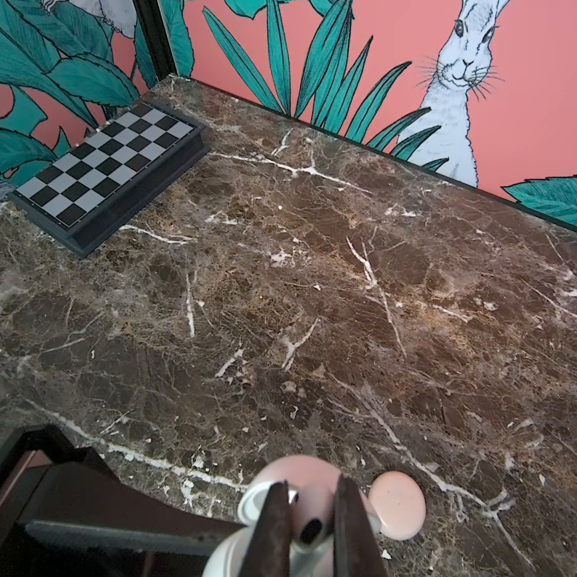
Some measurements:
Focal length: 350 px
**Swinging the camera to the right, is the round pink puck lost from view earlier or later than the middle of the current shot?
1. earlier 2. later**
2

**If the camera had to face away from the round pink puck, which way would it rotate, left or right?
1. right 2. left**
2

